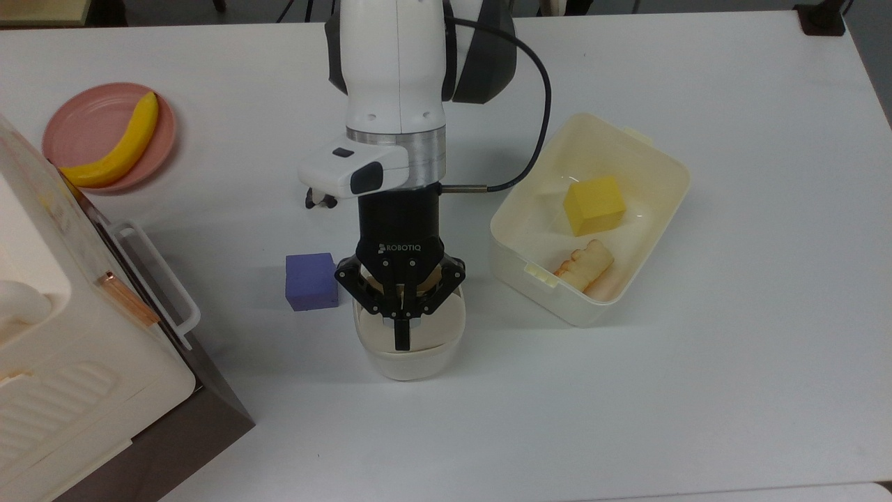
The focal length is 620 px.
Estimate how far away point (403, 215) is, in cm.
54.2
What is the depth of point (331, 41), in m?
0.547
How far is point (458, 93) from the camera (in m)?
0.604
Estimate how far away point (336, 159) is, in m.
0.502
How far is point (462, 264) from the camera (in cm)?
60.5
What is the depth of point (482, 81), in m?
0.590
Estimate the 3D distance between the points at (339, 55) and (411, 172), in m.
0.125
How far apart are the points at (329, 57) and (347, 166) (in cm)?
12.6
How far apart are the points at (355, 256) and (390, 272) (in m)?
0.039
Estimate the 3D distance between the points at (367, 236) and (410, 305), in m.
0.087
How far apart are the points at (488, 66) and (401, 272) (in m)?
0.210
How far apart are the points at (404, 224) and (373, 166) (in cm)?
6.8
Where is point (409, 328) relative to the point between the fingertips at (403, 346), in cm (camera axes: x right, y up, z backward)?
0.7, 2.1, 1.7
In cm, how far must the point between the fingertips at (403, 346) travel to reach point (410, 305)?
5.6
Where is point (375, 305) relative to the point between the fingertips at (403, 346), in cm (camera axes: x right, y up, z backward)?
-2.4, 4.5, 3.2
